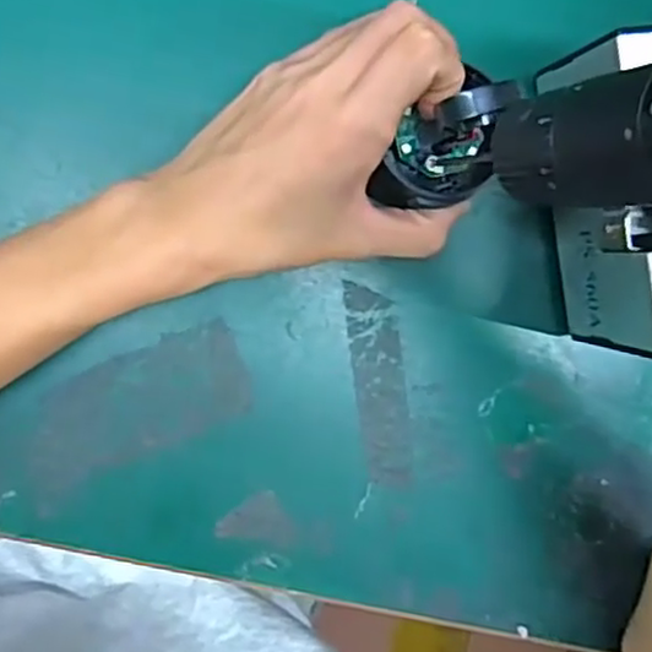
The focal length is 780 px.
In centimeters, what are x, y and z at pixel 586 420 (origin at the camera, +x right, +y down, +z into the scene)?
(12.0, 4.1, 39.2)

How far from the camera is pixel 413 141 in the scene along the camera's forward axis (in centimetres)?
30.6

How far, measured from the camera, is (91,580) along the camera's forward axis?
17.87 inches

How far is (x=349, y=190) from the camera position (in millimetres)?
301

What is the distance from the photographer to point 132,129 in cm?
36.4

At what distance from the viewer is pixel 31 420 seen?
0.347m

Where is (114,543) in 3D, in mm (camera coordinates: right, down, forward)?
(-96, 94, 363)

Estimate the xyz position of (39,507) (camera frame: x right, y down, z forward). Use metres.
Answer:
(-0.128, 0.078, 0.353)

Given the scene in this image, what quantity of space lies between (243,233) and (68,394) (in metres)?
0.115

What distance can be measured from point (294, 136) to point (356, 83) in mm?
31

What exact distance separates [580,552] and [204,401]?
7.44 inches

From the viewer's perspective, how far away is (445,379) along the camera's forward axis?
381mm

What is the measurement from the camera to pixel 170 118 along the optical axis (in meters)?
0.369

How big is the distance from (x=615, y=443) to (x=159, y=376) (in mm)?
216

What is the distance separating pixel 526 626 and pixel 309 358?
0.157m

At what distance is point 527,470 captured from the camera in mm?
389

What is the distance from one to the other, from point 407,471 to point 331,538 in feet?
0.150

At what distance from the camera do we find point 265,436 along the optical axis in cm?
36.6
